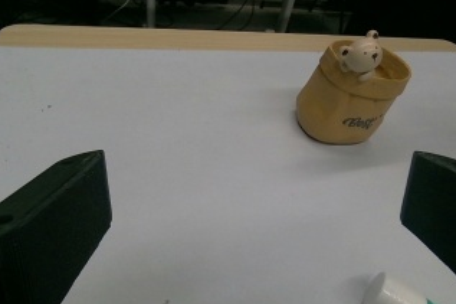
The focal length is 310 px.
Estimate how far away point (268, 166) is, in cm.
27.1
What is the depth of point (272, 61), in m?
0.404
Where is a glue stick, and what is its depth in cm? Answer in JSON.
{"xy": [393, 301], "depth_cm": 18.2}
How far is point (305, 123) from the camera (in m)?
0.302
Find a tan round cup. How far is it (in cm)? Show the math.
Position in the image: (344, 104)
Edge pixels: (314, 71), (385, 115)
Span in the image = sqrt((385 - 314)**2 + (115 - 71)**2) = 84 px
Actual span ~ 7.7 cm
Depth = focal length * actual span / span in the image = 310 * 7.7 / 84 = 28.4 cm
